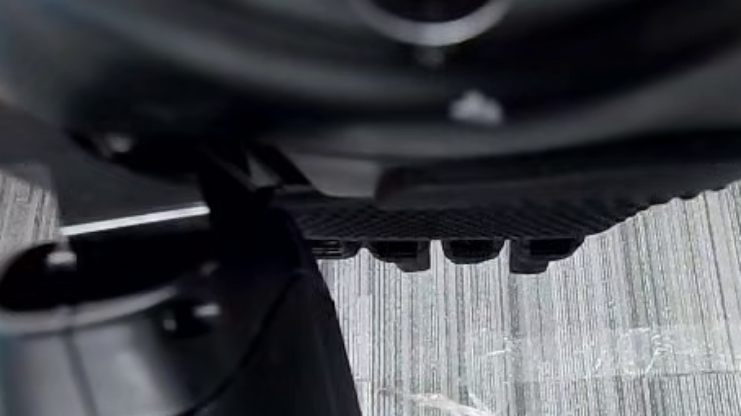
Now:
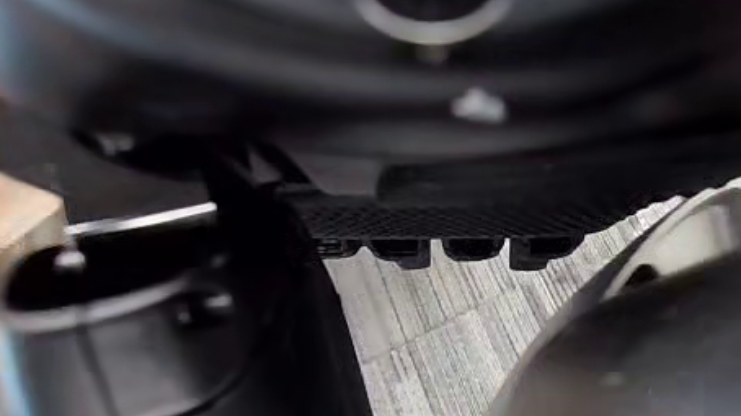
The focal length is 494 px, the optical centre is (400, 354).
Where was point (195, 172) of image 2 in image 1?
on the gripper
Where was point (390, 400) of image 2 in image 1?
out of view
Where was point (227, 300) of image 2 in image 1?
on the gripper
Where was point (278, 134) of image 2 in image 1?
on the gripper
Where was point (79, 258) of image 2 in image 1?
on the gripper
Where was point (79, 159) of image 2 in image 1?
on the gripper
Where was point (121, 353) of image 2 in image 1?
moved
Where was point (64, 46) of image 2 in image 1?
on the gripper
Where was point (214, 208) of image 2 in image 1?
on the gripper
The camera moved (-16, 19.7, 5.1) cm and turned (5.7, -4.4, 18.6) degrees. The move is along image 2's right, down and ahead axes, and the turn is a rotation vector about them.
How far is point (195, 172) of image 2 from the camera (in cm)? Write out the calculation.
Match in image 1: it moves with the camera, so can't triangulate
Depth by eye ≈ 4.4 cm
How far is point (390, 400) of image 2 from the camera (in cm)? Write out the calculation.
Match in image 1: out of view, so can't triangulate
Depth by eye ≈ 67.3 cm
